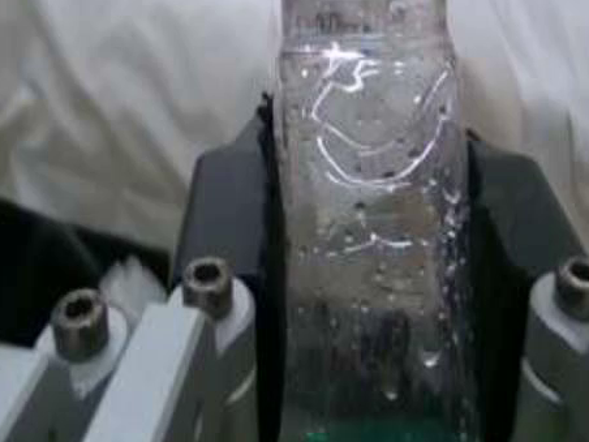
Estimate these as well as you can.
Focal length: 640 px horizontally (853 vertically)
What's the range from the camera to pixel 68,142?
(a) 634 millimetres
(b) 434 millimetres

a

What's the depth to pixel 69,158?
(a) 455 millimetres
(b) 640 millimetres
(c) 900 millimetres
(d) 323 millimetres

b

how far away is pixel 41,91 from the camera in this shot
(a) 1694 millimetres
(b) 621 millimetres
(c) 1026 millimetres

b

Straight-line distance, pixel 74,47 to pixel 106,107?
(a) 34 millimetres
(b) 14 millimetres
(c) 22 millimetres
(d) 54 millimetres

d

